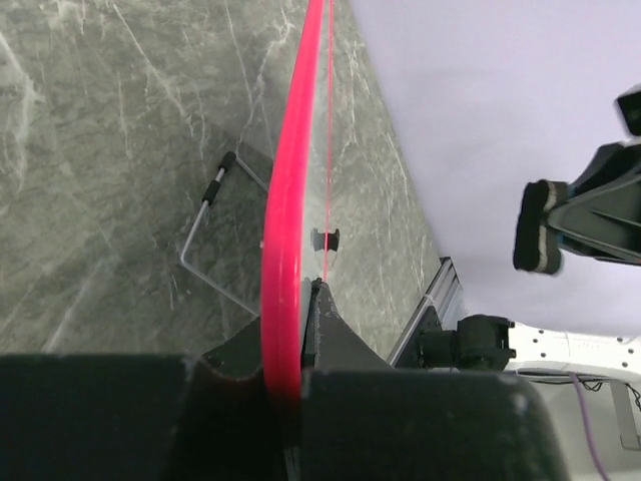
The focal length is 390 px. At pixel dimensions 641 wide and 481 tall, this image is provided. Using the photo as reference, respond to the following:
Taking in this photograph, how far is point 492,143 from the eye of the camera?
30.40 inches

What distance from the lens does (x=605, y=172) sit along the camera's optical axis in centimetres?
32.0

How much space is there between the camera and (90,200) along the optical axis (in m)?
0.297

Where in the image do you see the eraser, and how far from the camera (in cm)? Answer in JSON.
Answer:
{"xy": [536, 227], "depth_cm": 29.0}

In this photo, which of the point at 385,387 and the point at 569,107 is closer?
the point at 385,387

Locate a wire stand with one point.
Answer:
[191, 235]

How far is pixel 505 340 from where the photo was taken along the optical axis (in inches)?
22.86

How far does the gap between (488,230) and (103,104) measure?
76.1cm

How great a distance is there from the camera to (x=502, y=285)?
2.884ft

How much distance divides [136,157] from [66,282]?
12.0cm

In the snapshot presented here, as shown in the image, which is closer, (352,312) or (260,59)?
(260,59)

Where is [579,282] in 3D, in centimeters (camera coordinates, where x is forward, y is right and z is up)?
(79.4, 53.2, -8.0)

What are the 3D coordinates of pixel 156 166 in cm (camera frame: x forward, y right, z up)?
(34.8, -14.5, 6.8)

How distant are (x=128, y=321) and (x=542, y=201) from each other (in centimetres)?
32.6

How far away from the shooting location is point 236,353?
8.0 cm

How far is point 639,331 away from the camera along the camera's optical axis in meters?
0.776

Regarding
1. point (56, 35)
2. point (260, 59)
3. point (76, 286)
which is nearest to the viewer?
point (76, 286)

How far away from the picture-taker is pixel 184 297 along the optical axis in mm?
346

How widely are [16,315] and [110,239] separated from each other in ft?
0.263
